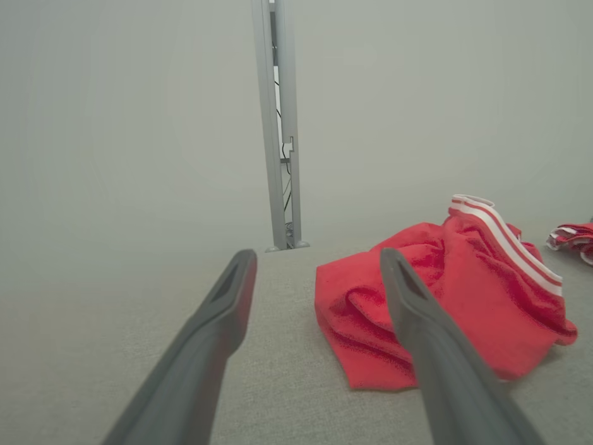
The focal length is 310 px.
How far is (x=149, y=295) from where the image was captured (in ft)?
1.281

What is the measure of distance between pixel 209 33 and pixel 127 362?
22.47 inches

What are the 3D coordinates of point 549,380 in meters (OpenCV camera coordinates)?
(0.199, 0.126, 0.229)

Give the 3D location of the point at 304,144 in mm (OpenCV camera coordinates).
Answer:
(17, -179, 713)

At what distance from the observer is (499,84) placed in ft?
2.303

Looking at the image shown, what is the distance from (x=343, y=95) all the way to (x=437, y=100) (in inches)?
9.09

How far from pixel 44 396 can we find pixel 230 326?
0.916 feet

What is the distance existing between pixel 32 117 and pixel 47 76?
0.083 metres

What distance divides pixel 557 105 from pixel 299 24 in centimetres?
69.3

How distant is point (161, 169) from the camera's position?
0.676m

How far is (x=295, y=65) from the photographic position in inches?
25.36

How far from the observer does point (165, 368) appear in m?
0.065

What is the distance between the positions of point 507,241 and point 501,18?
2.232 ft

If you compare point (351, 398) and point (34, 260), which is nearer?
point (351, 398)

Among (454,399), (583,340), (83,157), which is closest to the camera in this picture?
(454,399)

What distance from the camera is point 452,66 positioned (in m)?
0.675

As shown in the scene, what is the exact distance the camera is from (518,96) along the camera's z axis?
718 millimetres

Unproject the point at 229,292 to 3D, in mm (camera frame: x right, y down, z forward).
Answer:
(-18, 19, 85)

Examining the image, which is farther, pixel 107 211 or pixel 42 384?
pixel 107 211

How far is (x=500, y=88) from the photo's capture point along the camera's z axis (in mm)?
706

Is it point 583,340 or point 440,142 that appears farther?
point 440,142

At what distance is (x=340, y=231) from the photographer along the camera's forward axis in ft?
2.666

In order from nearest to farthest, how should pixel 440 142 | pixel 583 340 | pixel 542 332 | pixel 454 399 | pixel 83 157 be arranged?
pixel 454 399 < pixel 542 332 < pixel 583 340 < pixel 83 157 < pixel 440 142
